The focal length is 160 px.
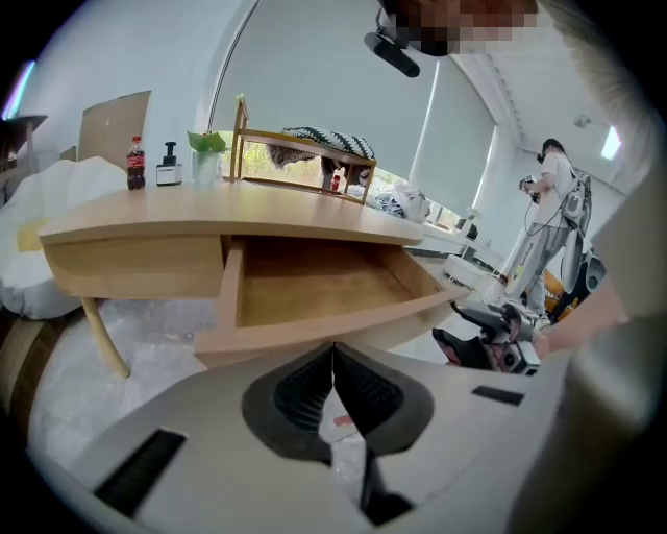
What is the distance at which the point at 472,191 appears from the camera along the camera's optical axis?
1861mm

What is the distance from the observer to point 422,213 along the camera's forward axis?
56.45 inches

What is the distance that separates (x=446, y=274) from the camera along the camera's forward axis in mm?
1522

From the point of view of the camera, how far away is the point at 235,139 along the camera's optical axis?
454mm

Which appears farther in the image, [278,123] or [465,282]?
[465,282]

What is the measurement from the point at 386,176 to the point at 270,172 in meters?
1.119

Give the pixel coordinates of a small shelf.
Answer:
[302, 146]

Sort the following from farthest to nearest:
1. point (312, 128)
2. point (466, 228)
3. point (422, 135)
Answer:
point (466, 228), point (422, 135), point (312, 128)

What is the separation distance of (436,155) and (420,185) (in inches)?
15.98

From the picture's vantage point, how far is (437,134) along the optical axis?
121.0 centimetres

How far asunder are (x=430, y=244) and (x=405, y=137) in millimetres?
1247

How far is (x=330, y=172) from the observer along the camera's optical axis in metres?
1.037

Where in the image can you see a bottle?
[136,161]

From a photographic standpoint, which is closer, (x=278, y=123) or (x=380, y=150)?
(x=278, y=123)

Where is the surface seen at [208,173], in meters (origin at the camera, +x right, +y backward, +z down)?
(-0.374, -0.363, -0.278)

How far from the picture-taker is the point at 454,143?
133.0 cm

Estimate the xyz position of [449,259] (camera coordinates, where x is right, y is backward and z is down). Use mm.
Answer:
(1255, -1470, -70)

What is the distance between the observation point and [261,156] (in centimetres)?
106.2

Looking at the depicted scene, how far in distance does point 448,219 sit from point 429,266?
3.624 ft
